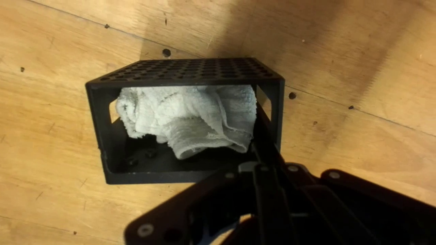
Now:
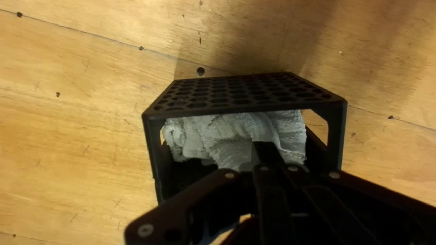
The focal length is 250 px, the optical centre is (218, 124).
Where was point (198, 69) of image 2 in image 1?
[164, 51]
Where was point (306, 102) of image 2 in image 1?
[246, 78]
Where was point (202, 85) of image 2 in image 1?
[163, 64]
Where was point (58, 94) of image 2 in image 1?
[22, 69]
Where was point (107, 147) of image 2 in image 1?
[72, 125]
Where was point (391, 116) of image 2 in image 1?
[352, 106]
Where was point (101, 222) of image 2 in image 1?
[67, 200]
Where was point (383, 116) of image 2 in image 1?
[344, 106]
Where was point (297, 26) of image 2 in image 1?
[261, 12]
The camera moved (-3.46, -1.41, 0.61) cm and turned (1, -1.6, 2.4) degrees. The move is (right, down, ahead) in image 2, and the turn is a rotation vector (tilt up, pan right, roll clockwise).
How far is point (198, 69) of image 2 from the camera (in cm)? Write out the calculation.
In image 1: (164, 51)
Lens distortion: small
Corrected for the turn = (164, 51) rotated by (-1, 1.6, -2.4) degrees = (169, 58)
Parallax in x = 169 - 198 = -29 px
Pixels from centre = 169 - 218 = -49 px
Depth = (focal length × move right - pixels from centre × move ahead) / parallax = (250 × (-3.46) - (-49) × 0.61) / (-29) = (-865 - (-29.89)) / (-29) = -835.11 / (-29) = 28.8 cm
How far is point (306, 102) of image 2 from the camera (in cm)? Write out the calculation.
In image 1: (246, 78)
Lens distortion: small
Corrected for the turn = (246, 78) rotated by (-1, 1.6, -2.4) degrees = (251, 81)
Parallax in x = 251 - 306 = -55 px
Pixels from centre = 251 - 218 = 33 px
Depth = (focal length × move right - pixels from centre × move ahead) / parallax = (250 × (-3.46) - 33 × 0.61) / (-55) = (-865 - 20.13) / (-55) = -885.13 / (-55) = 16.1 cm
